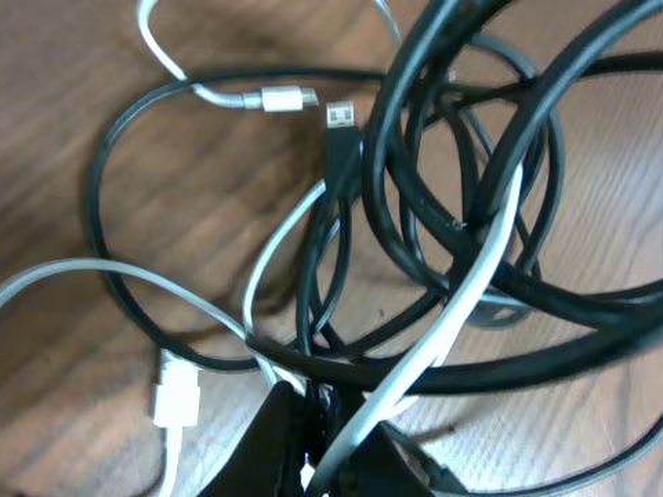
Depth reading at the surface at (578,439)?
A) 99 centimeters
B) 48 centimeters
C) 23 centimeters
C
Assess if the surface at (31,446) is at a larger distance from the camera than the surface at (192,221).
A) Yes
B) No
B
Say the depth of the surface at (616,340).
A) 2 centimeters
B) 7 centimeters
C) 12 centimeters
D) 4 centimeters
B
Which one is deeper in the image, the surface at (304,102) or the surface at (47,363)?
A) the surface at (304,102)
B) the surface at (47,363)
A
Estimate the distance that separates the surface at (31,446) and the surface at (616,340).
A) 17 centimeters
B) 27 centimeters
A
